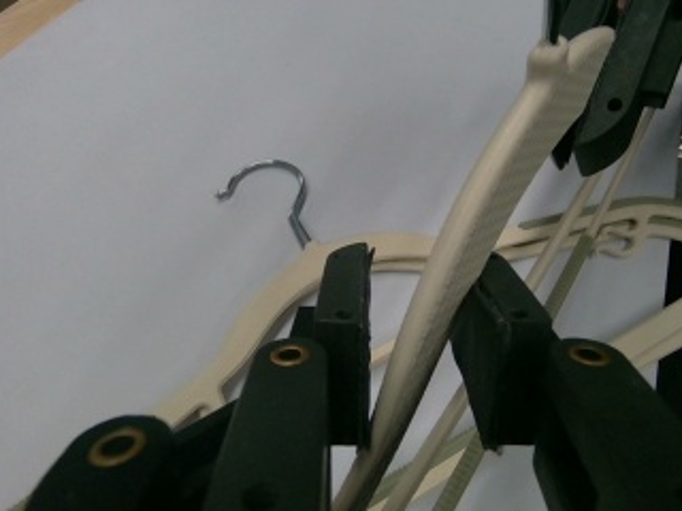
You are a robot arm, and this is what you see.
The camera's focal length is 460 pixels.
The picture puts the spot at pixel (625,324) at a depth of 0.223 metres.
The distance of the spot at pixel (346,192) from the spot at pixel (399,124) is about 0.068 metres.
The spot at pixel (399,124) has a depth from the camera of 0.309 metres.
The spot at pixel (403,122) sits 0.311 metres from the camera.
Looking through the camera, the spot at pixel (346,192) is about 0.281 metres away.
